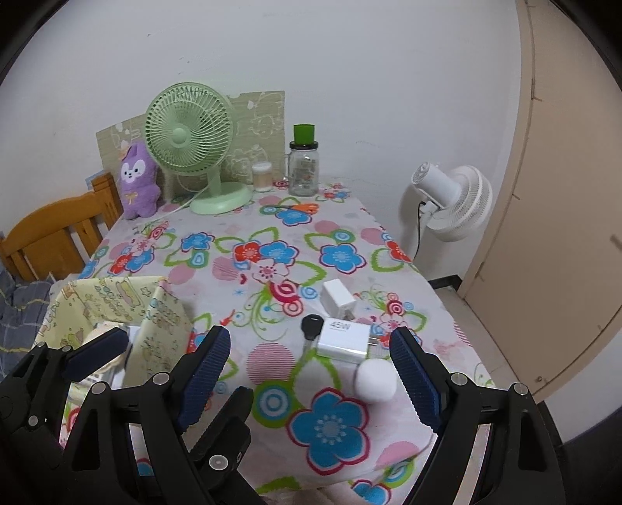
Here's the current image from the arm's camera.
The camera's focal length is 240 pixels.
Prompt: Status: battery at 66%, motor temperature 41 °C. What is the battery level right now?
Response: 66%

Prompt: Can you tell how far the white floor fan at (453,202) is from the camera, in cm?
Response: Somewhere near 64.5 centimetres.

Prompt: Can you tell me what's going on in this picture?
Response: A robot's black grippers reach toward a cloth-covered table holding a fan, a jar, a box and some small white items, with a second fan near a door.

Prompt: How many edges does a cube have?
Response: 12 edges

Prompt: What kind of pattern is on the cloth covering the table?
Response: Colorful flowers

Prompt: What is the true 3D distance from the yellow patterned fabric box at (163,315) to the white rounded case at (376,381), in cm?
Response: I'd say 23.6 centimetres.

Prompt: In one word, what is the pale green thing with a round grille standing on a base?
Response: Fan

